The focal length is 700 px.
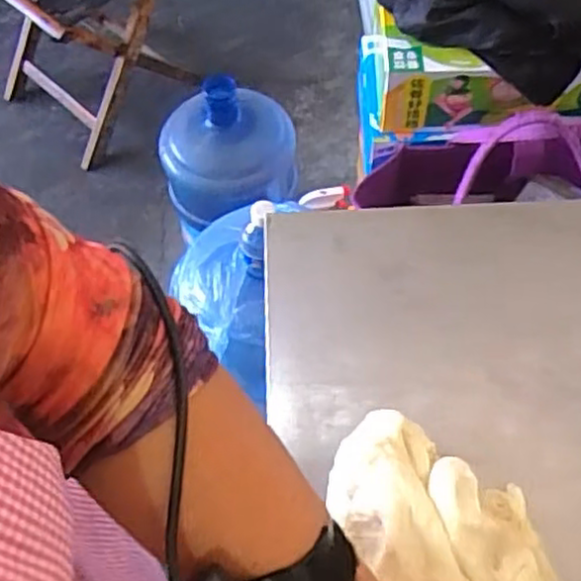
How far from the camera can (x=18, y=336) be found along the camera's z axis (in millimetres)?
264

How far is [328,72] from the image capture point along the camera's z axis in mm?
1699

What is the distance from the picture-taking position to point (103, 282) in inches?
12.01

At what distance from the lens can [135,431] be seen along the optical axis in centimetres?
31.4

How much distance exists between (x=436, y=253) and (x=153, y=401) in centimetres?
32.0

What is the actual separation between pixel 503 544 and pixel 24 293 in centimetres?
31.1

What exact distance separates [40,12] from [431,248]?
1.023 metres

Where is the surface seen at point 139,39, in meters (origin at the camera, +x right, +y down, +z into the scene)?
(-0.314, -0.524, 1.399)

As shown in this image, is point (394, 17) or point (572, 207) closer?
point (572, 207)

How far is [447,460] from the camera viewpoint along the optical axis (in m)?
0.450

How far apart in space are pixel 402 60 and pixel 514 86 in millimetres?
144

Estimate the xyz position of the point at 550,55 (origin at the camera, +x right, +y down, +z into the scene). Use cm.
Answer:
(30.6, -27.9, 81.0)

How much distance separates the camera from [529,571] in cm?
43.0

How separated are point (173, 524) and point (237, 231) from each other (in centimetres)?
75.0

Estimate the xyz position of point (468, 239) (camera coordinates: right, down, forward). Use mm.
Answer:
(144, -45, 574)

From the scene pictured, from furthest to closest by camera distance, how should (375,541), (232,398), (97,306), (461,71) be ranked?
(461,71) > (375,541) > (232,398) > (97,306)

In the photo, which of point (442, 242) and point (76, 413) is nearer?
point (76, 413)

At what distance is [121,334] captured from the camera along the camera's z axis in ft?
1.002

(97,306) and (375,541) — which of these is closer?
(97,306)

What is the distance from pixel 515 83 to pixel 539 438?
50.5 cm

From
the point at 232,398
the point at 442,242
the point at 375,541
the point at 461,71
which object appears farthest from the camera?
the point at 461,71

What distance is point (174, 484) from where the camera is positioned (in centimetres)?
32.3

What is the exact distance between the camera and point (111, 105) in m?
1.507
